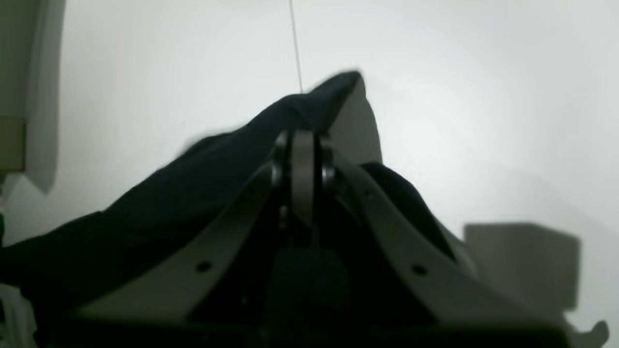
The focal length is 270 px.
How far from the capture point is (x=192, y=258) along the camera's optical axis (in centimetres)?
6.1

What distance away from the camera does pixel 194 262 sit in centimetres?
6.0

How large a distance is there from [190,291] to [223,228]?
21mm

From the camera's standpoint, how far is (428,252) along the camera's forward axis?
6.2cm

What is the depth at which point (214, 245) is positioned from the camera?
6.5 centimetres

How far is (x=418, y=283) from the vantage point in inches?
2.12

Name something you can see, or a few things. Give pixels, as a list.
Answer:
- T-shirt [193, 179]

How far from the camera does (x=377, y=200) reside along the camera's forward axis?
0.080 m

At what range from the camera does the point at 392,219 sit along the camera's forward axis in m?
0.073

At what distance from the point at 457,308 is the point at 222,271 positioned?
0.047 metres

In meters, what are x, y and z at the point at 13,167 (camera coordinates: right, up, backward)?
(-0.527, 0.012, -0.463)

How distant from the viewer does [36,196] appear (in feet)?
1.381

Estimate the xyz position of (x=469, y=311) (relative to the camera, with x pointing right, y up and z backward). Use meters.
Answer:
(0.029, -0.025, -0.048)
